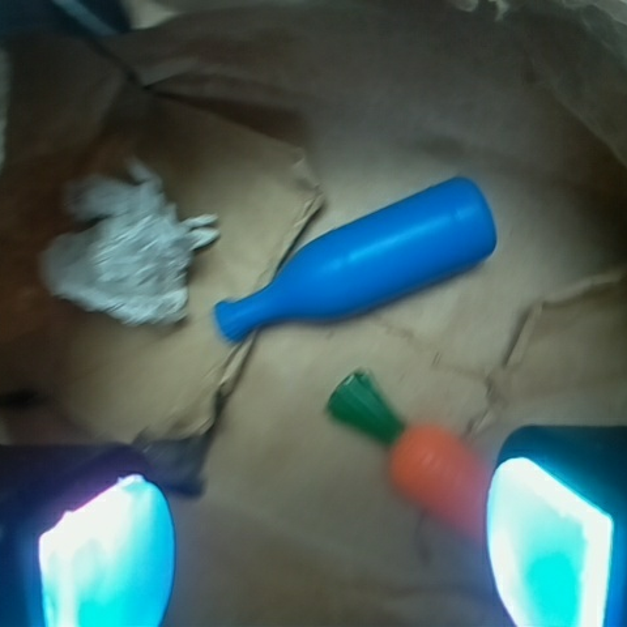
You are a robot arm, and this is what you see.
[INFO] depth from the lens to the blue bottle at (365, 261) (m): 0.157
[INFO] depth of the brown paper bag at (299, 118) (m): 0.183
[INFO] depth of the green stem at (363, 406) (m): 0.173
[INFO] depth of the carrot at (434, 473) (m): 0.160
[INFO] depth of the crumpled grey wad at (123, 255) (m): 0.161
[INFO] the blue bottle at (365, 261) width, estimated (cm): 3.3
